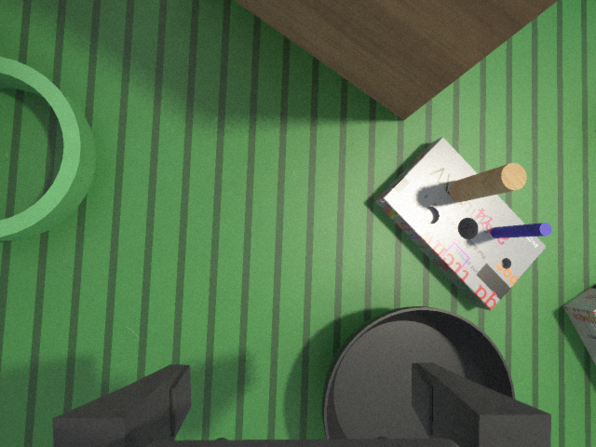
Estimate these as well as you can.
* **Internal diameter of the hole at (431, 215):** 0.010 m
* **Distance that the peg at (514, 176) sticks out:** 0.050 m
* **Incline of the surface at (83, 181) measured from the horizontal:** 90°
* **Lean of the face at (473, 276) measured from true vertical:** 90°
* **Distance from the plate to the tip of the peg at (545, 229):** 0.041 m
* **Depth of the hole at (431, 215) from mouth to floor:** 0.005 m
